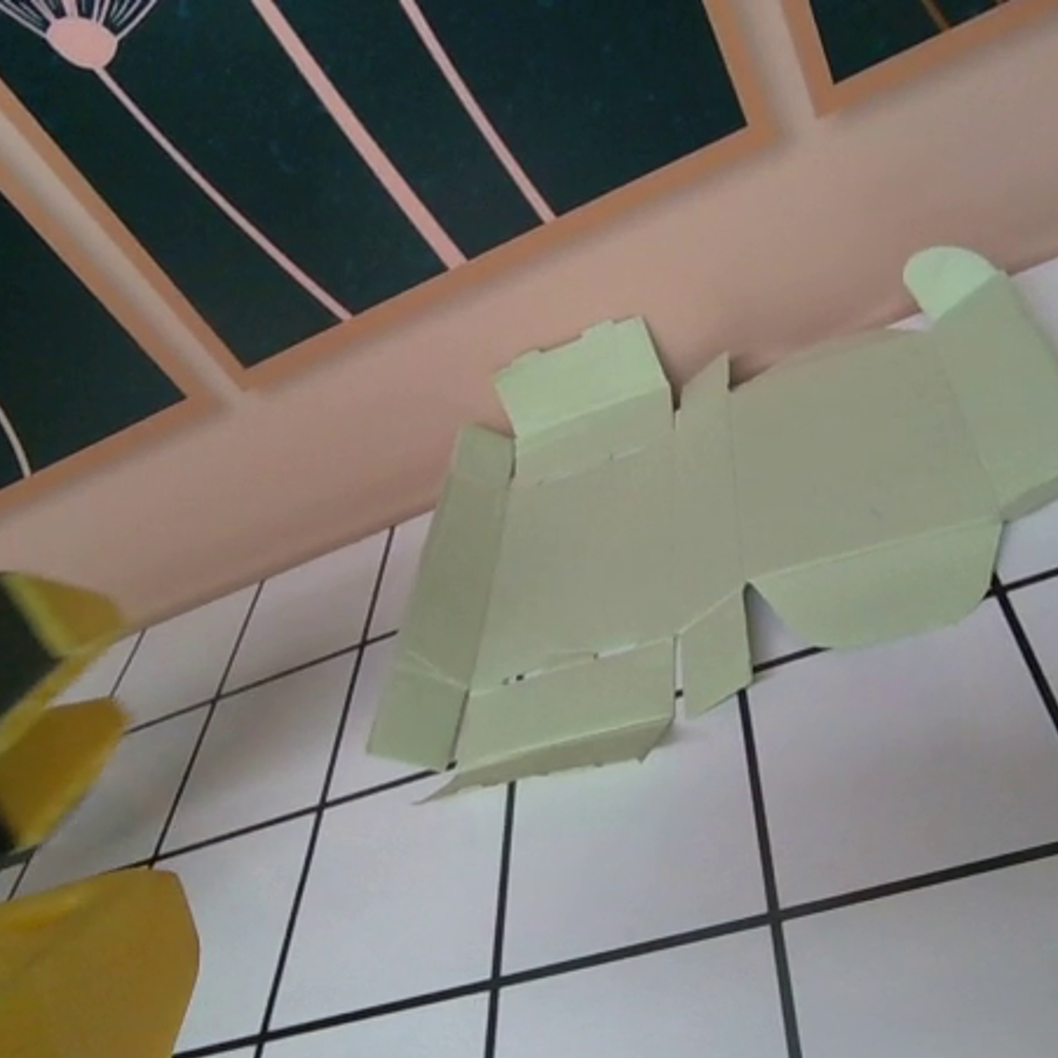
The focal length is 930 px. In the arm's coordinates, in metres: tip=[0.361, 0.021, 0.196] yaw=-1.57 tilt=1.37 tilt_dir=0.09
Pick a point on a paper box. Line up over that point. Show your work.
Paper box: at (850, 482)
Going straight down, the gripper lands: below the picture
Error right in the picture ~ 0.028 m
Error up in the picture ~ 0.291 m
Picture right, in the arm's axes = (cos(yaw), sin(yaw)) = (cos(-1.57), sin(-1.57)) = (0.001, -1.000)
Picture up, in the arm's axes = (-sin(yaw), cos(yaw)) = (1.000, 0.001)
Move = error right * picture right + error up * picture up = 0.028 * (0.001, -1.000) + 0.291 * (1.000, 0.001) = (0.291, -0.028) m
New position = tip + move = (0.361, 0.021) + (0.291, -0.028) = (0.652, -0.007) m
Length of the move = sqrt(0.291**2 + (-0.028)**2) = 0.292 m
Lined up already (within 0.02 m)? 0.292 >= 0.02, so no
